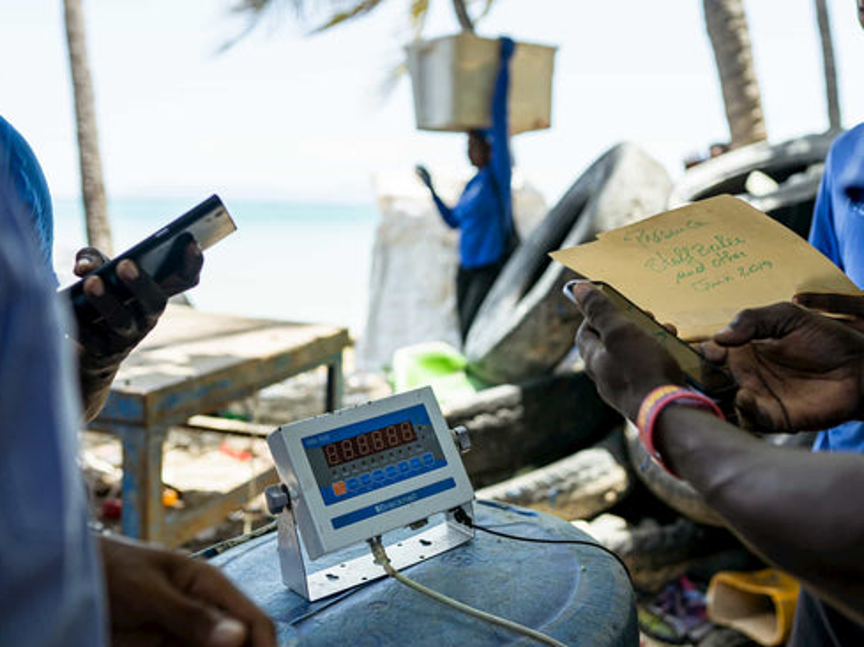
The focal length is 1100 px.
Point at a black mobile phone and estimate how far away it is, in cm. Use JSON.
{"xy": [161, 253], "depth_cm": 107.8}
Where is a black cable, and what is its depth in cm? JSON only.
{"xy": [546, 541], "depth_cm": 112.5}
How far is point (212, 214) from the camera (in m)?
1.079
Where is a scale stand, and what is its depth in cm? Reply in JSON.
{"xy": [368, 492], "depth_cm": 104.8}
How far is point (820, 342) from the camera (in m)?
0.940
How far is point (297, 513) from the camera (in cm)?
103.1
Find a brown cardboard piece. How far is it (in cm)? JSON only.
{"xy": [705, 264], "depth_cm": 97.2}
